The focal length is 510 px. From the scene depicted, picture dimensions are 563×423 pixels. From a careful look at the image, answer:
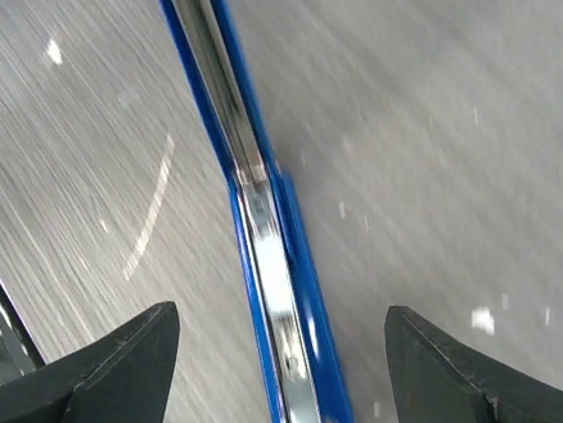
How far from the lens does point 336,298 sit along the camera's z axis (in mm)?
239

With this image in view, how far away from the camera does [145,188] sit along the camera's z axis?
274mm

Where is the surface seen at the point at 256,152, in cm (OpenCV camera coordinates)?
(-1.1, -2.6, 23.1)

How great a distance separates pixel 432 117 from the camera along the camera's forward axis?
0.250m

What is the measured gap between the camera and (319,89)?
0.266m

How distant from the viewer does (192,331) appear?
0.250 metres

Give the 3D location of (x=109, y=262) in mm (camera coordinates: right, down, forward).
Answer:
(-91, 28, 268)

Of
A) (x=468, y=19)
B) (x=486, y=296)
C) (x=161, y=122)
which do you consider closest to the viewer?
(x=486, y=296)

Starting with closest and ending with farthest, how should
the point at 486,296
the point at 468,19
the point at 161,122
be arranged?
the point at 486,296 → the point at 468,19 → the point at 161,122

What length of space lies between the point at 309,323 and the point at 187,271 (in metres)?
0.073

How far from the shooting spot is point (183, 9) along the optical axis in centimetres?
20.0

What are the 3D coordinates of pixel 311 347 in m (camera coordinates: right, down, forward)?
(0.013, 0.060, 0.218)

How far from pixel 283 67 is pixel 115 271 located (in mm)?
140

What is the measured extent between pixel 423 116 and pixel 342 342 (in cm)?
11.7

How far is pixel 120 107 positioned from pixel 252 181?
0.105 m

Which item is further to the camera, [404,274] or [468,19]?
[468,19]

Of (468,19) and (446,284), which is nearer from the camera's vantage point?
(446,284)

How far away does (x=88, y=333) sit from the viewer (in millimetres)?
261

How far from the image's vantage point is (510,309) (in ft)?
0.729

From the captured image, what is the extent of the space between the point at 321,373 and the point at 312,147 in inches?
4.41

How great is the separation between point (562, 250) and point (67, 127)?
0.266 m

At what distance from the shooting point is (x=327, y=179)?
0.833 feet
